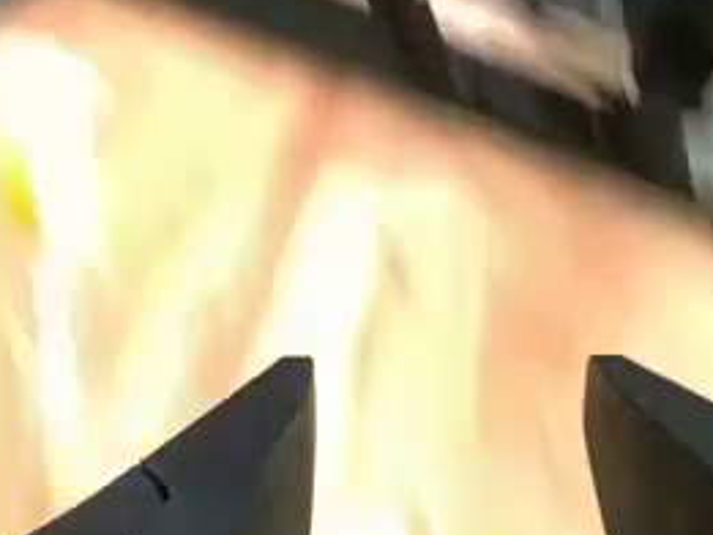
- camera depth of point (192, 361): 32.9 centimetres.
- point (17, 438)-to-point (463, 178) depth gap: 18.9 centimetres.
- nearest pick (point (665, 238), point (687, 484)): Point (687, 484).
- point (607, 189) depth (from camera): 51.5 centimetres.
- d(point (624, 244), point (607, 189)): 4.7 centimetres.
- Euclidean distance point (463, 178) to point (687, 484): 40.2 centimetres.
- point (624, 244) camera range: 48.1 centimetres.
